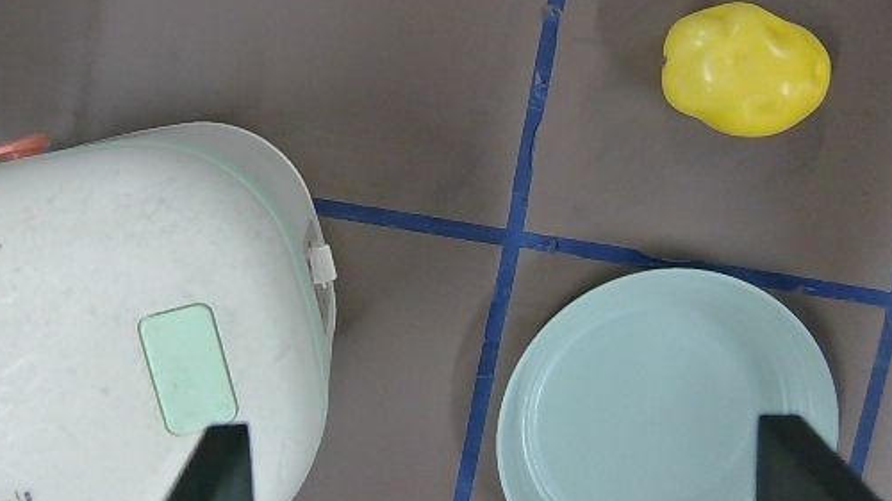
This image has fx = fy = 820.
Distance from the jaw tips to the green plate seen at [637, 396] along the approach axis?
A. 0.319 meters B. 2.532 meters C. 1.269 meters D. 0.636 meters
A
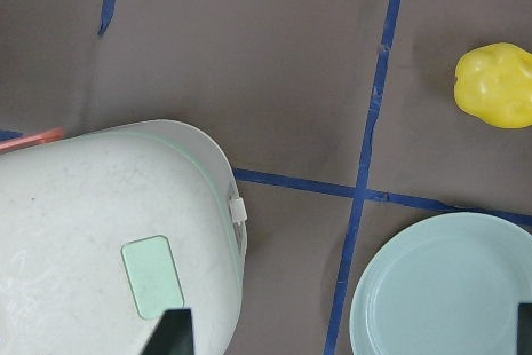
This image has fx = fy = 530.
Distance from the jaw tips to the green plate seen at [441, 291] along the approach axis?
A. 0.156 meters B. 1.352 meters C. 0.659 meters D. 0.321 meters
D
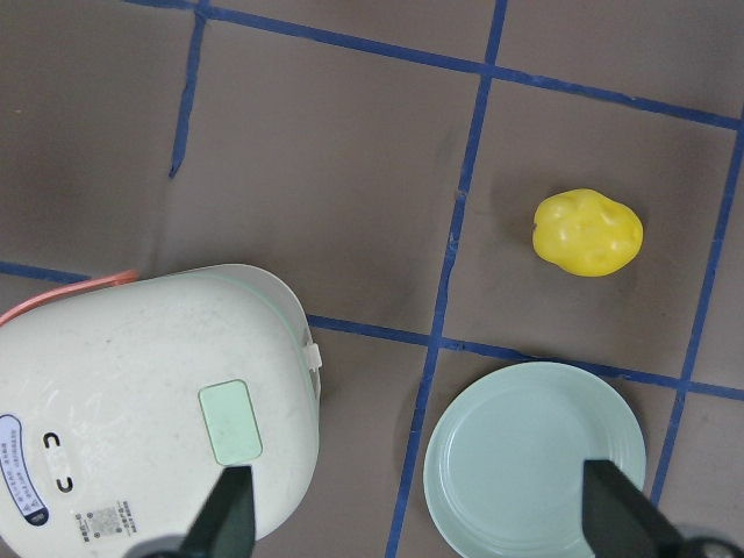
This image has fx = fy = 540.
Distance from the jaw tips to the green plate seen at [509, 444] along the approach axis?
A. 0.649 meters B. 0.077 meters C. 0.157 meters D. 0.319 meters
D
